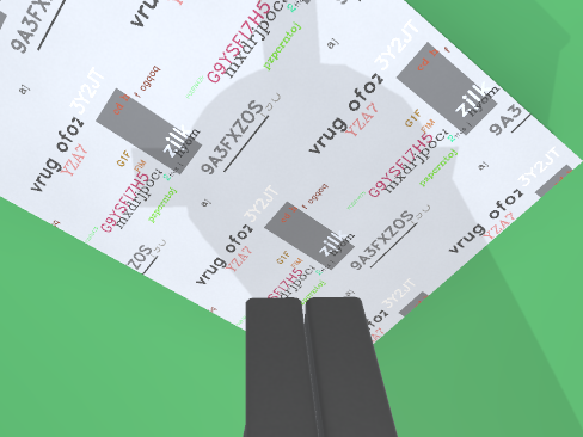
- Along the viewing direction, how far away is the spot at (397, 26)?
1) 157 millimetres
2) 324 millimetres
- 1
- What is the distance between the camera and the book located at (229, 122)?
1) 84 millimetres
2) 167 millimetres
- 2
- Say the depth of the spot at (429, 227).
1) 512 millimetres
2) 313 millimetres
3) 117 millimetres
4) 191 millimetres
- 4
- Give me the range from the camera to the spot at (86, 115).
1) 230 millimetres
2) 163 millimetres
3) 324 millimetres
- 2
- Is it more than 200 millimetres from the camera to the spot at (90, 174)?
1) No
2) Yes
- 1
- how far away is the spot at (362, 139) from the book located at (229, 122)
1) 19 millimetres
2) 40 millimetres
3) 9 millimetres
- 2
